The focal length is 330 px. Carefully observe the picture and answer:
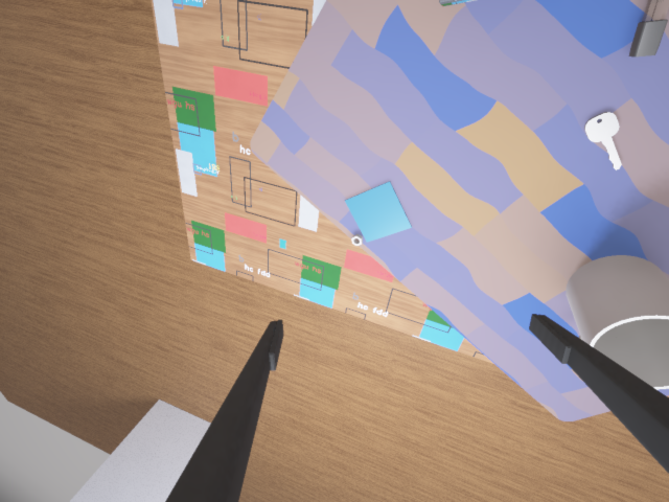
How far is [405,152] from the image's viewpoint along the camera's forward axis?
0.366 meters

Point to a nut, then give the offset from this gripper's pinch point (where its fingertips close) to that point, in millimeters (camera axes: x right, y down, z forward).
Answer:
(356,236), offset (7, -41, 330)

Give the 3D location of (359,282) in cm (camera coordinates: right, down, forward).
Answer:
(3.5, 4.6, 48.1)

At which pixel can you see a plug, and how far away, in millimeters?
[650,29], 247 millimeters

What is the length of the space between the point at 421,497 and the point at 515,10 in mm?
2516

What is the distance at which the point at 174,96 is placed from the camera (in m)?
0.429

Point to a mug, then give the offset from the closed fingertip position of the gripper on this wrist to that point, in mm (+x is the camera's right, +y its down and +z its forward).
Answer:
(619, 301), offset (231, 22, 194)

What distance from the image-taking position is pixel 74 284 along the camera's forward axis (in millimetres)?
2194

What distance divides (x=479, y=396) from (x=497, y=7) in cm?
154.6

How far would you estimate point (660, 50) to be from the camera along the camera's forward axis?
26.1cm

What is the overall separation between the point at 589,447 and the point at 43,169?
2847 mm

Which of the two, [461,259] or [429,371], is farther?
[429,371]

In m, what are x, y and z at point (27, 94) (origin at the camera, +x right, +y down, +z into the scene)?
(-1.349, -0.687, 1.472)

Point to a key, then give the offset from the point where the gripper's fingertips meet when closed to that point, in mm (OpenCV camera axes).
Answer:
(604, 134), offset (217, -126, 192)

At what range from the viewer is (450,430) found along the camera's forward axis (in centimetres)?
165.6

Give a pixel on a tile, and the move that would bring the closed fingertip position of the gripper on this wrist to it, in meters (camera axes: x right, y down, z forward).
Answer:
(378, 212), offset (0.032, -0.070, 0.307)

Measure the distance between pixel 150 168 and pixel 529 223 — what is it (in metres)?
1.520

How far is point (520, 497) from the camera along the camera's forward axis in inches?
68.41

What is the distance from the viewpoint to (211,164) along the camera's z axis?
0.463 m

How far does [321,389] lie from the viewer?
72.85 inches

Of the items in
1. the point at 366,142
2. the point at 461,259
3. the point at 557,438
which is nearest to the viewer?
the point at 366,142

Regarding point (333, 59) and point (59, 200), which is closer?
point (333, 59)
